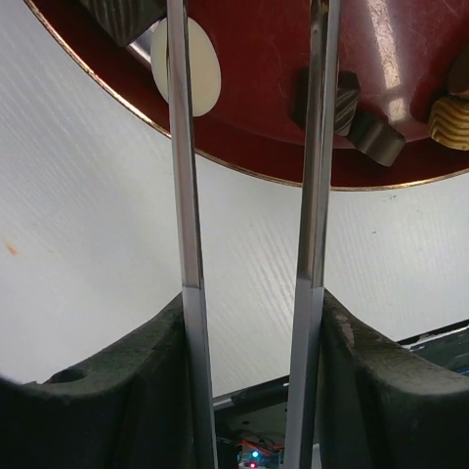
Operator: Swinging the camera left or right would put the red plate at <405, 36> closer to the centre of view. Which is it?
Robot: right
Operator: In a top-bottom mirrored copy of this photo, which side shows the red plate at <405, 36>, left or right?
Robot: right
